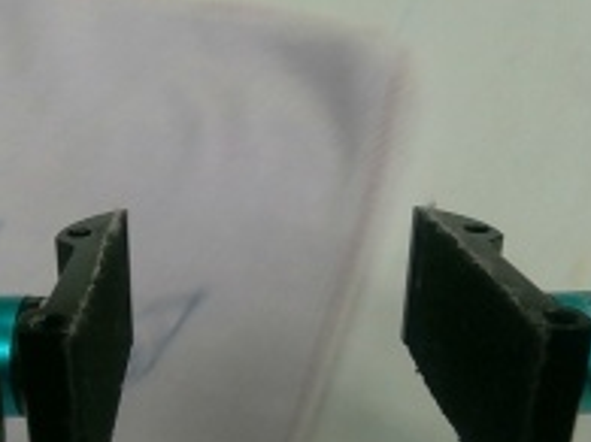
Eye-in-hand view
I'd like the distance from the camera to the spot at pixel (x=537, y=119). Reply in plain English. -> 16.8 cm or so.
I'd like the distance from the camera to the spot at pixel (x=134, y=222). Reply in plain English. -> 15.2 cm or so.
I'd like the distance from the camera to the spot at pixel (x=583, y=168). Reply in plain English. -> 16.0 cm or so.
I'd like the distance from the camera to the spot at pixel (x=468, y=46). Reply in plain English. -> 18.1 cm or so.
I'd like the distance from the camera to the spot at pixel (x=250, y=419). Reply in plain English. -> 12.8 cm or so.
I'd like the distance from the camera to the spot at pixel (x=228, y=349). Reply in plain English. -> 13.6 cm or so.
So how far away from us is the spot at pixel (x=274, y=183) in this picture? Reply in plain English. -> 15.8 cm or so.
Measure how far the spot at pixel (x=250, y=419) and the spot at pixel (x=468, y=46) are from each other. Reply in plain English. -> 11.3 cm or so.
